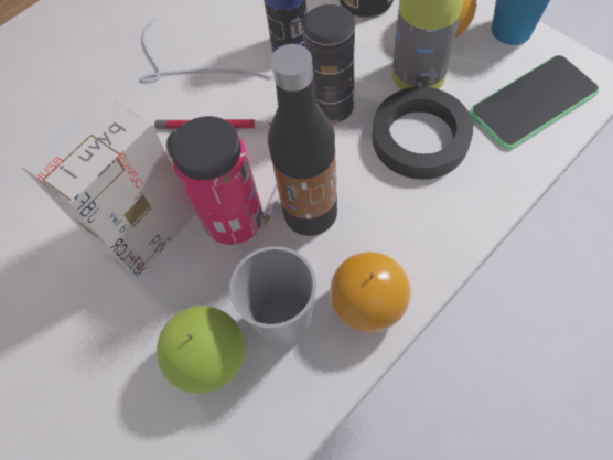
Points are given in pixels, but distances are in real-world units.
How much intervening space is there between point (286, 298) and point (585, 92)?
431 millimetres

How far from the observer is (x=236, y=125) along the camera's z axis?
670 millimetres

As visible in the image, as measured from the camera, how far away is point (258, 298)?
0.546 m

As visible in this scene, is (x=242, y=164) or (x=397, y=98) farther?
(x=397, y=98)

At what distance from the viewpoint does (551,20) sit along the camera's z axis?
1836 mm

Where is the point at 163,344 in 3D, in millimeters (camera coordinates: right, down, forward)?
(-125, 101, 494)

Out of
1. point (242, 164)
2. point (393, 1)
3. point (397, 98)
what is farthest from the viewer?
point (393, 1)

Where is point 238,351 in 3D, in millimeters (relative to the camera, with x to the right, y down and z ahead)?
(-61, 109, 503)

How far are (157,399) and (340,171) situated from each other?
1.017ft

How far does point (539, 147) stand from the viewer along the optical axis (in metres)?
0.638

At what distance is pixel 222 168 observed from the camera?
0.484m

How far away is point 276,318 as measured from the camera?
56.3cm

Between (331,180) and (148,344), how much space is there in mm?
245

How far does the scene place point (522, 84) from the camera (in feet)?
2.199

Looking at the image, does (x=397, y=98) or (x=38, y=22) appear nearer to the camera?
(x=397, y=98)

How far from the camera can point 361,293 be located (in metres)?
0.500

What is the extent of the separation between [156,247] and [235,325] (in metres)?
0.143
